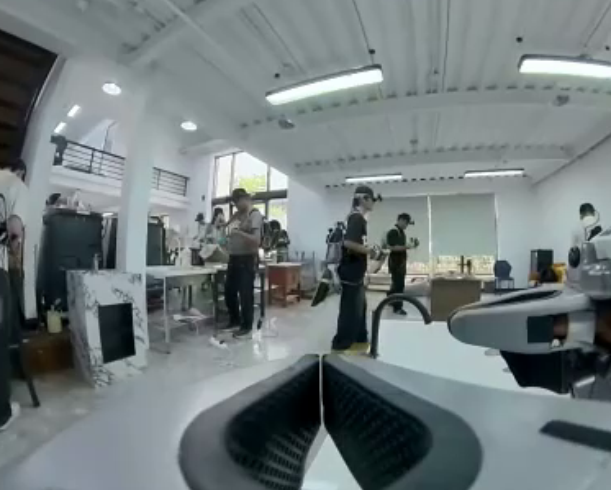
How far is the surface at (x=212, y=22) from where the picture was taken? 1.42 meters
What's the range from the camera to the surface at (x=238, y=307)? 2.79 meters
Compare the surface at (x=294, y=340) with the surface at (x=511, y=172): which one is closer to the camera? The surface at (x=294, y=340)
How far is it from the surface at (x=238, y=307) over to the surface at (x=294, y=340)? 0.74 meters
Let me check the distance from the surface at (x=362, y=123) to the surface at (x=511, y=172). 3.08 meters
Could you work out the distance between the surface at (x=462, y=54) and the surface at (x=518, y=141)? 2.55 meters
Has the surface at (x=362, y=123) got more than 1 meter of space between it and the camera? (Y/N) Y
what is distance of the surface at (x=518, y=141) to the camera 3.16 meters
